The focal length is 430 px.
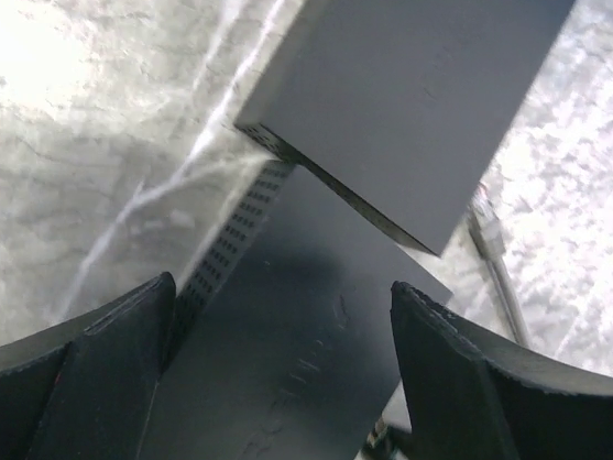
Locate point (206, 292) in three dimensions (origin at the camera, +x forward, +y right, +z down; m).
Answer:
(0.140, -0.033, 0.020)

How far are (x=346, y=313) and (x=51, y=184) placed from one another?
10.9 cm

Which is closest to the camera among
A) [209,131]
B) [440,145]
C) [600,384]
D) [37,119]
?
[600,384]

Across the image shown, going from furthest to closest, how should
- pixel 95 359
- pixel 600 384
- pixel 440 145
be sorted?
pixel 440 145 > pixel 95 359 > pixel 600 384

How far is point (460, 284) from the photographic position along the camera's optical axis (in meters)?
0.232

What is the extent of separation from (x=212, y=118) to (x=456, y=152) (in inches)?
3.81

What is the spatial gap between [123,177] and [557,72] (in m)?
0.230

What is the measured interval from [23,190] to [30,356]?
0.225 ft

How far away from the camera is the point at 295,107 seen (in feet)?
0.449

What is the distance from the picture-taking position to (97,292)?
142mm

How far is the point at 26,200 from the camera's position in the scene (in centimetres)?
12.7

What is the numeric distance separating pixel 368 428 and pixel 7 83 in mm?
179

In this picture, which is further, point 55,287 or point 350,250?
point 350,250

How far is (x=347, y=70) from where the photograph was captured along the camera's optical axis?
0.471 ft

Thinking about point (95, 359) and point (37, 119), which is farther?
point (37, 119)

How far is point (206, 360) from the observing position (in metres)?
0.138

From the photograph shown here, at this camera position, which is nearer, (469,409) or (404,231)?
(469,409)

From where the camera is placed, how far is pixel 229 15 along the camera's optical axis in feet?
0.479

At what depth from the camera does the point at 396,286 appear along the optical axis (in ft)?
0.477

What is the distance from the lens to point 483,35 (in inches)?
6.71

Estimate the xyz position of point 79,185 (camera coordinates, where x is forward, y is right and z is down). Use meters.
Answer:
(0.134, -0.071, -0.014)

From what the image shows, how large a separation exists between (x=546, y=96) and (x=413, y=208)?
12.8 cm

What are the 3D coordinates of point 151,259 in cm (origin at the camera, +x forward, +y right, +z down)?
(14.9, -5.4, 1.0)
